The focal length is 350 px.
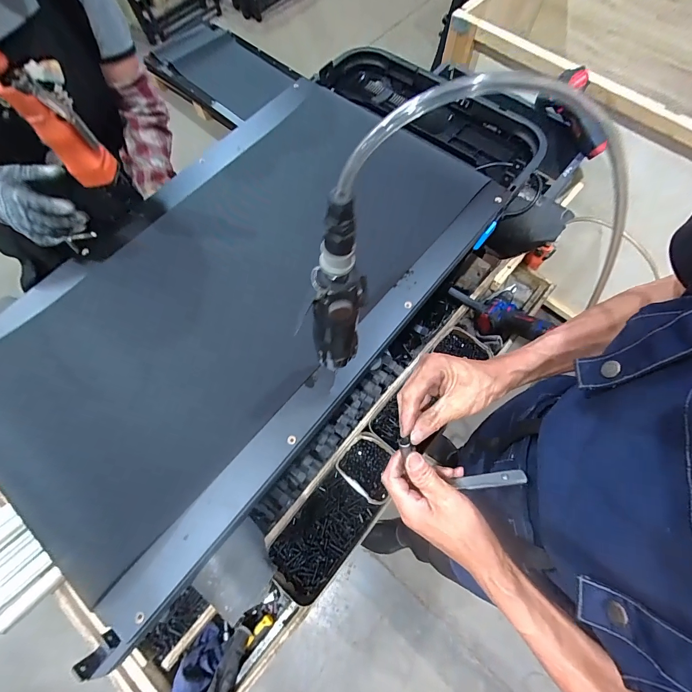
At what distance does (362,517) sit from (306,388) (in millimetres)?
361

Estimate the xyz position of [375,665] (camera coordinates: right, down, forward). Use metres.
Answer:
(0.094, 1.005, 1.102)

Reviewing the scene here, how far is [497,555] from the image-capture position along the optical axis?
34.2 centimetres

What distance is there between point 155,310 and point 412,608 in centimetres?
121.2

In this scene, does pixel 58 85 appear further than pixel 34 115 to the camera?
Yes

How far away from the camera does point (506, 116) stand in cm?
69.0

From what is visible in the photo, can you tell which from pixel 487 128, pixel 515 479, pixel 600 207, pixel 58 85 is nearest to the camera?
pixel 515 479

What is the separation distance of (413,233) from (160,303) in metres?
0.56

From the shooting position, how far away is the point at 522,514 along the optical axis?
0.41 m

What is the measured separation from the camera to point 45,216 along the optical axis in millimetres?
496

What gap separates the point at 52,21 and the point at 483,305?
91.5 centimetres

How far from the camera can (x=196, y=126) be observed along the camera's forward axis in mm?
2028

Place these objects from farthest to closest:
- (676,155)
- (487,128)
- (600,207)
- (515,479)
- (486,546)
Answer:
(600,207)
(676,155)
(487,128)
(515,479)
(486,546)

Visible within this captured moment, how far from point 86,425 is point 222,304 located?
0.26 meters

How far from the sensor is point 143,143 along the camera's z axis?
2.291ft

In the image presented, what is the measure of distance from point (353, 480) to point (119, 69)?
89.0 centimetres

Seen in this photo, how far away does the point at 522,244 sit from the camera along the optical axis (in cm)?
72.1

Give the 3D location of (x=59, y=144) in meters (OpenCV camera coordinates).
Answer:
(-0.356, -0.251, 0.436)

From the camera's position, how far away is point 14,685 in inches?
42.74

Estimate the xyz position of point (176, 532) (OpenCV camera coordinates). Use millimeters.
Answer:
(-206, 228, 428)

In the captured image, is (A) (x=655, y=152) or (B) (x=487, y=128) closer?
(B) (x=487, y=128)

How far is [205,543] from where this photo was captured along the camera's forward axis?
0.43 m

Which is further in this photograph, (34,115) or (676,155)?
(676,155)
